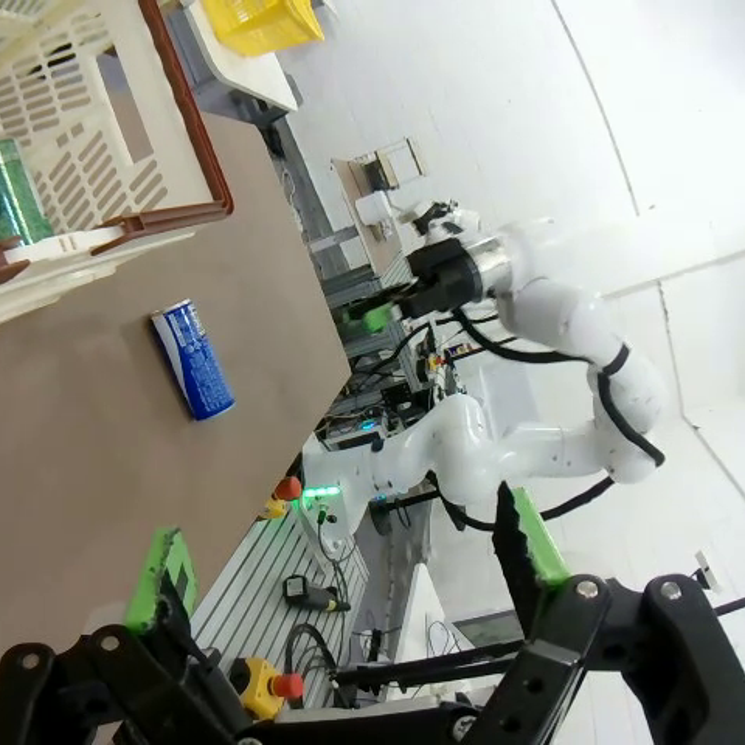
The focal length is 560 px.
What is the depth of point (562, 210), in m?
3.88
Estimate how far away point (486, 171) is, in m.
3.95
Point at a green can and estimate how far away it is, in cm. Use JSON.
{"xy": [16, 191], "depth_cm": 39.9}
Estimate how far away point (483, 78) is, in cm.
365.6
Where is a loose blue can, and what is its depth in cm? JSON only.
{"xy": [193, 357], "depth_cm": 61.5}
